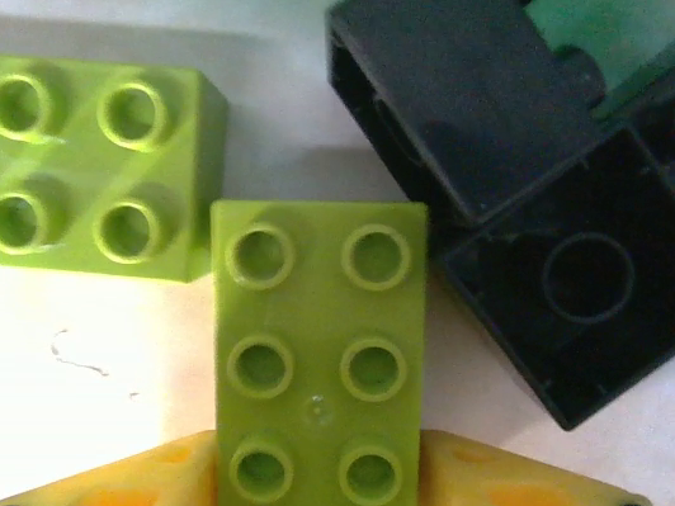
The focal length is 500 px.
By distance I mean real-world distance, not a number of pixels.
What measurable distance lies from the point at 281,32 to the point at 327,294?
0.049 meters

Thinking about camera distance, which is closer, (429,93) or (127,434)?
(429,93)

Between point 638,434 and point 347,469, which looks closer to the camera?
point 347,469

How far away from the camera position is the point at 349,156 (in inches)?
3.58

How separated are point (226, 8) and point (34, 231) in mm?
50

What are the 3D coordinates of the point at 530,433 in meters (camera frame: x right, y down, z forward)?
(0.037, 0.034, 0.095)

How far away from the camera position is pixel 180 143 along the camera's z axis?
7.1 centimetres

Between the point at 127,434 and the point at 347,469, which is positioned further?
the point at 127,434

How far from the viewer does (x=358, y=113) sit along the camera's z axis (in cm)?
8.5

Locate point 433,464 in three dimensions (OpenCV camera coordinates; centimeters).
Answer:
(1.5, 3.4, 7.9)

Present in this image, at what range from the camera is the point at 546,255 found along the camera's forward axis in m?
0.069

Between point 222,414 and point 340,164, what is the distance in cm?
4.7

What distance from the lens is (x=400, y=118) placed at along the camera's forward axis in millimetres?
59

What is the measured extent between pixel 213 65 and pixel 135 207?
0.035 m

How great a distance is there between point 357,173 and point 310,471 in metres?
0.051

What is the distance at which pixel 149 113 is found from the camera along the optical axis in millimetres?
71

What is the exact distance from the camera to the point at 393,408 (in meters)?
0.074

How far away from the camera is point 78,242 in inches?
2.85

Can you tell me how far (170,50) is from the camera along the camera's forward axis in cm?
8.9

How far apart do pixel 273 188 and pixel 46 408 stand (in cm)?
6.2

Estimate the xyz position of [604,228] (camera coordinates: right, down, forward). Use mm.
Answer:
(37, -3, 69)
